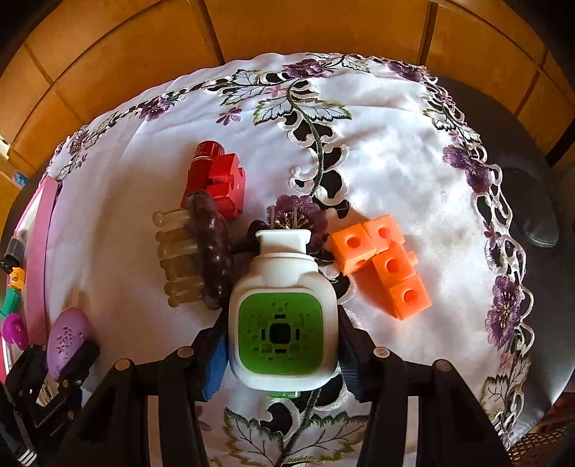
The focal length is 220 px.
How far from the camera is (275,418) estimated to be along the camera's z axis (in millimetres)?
104

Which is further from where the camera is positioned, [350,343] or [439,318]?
[439,318]

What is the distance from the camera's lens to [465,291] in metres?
0.115

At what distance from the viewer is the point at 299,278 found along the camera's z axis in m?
0.094

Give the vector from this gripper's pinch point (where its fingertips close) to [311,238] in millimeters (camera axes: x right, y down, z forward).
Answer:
(17, -44, 12)

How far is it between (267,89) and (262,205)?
159mm

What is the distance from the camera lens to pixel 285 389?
84mm

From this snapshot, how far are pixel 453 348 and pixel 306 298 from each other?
114mm

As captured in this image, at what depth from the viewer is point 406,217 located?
5.48 inches

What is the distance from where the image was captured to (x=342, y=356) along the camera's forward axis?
8.5 centimetres

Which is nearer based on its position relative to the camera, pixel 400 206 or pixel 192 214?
pixel 192 214

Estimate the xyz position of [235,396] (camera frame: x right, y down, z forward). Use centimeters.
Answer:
(-2.9, 8.9, 11.2)

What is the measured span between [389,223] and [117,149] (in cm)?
31.1

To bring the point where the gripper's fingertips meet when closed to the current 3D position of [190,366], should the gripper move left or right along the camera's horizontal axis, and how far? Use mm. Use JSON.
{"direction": "left", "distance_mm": 35}

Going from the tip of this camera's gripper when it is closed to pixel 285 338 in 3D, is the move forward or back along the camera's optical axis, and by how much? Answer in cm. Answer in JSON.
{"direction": "back", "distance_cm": 4.3}

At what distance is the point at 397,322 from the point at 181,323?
0.454 feet

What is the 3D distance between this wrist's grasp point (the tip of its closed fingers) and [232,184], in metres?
0.086

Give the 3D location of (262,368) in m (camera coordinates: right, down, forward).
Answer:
(-0.008, 0.049, 0.083)

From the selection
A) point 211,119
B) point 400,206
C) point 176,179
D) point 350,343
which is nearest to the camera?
point 350,343

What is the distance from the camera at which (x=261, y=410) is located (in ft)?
0.352

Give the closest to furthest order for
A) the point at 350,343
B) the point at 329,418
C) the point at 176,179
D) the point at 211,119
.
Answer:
the point at 350,343 → the point at 329,418 → the point at 176,179 → the point at 211,119

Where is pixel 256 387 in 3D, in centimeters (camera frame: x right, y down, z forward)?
(-1.2, 6.1, 8.5)

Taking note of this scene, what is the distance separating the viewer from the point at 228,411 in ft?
0.355

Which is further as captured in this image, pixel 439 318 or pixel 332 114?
pixel 332 114

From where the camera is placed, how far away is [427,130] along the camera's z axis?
16.4 cm

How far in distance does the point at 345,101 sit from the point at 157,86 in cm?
32.3

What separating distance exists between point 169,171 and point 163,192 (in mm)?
25
